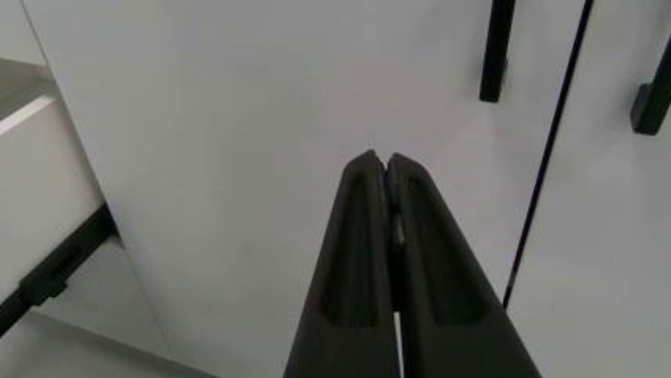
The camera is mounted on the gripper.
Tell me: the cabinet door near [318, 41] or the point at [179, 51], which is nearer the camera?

the cabinet door near [318, 41]

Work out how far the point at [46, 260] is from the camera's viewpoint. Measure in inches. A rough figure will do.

19 inches

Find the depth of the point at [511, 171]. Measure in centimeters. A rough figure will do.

28 centimeters

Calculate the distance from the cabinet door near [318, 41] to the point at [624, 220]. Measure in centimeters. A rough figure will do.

20 centimeters

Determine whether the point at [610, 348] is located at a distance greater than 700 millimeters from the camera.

no

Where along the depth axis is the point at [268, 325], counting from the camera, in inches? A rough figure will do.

21 inches

